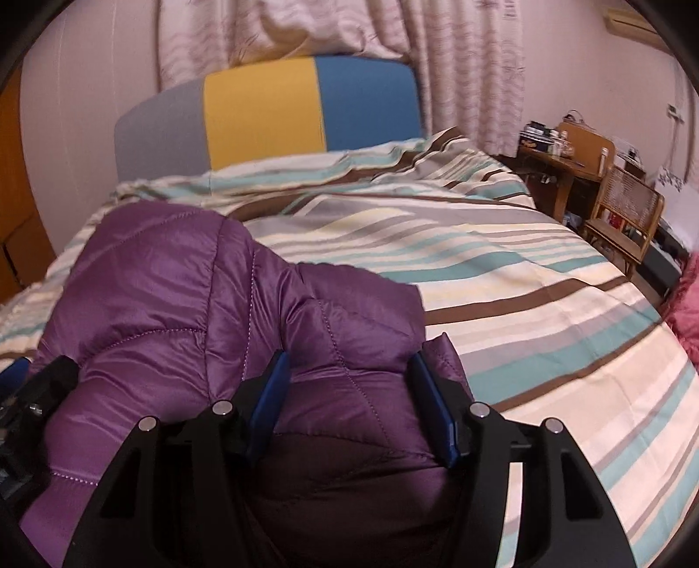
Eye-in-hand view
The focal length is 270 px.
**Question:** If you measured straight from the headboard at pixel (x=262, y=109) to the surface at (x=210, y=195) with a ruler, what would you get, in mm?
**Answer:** 328 mm

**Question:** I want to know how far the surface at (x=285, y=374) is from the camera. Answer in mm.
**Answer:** 106 mm

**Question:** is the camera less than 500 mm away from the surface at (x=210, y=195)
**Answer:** no

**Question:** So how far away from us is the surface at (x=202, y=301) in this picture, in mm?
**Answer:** 115 mm

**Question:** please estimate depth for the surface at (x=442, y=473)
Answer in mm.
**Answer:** 67 mm

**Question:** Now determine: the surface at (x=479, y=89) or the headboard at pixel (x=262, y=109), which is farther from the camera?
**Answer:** the surface at (x=479, y=89)

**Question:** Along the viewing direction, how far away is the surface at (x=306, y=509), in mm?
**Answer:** 64 mm

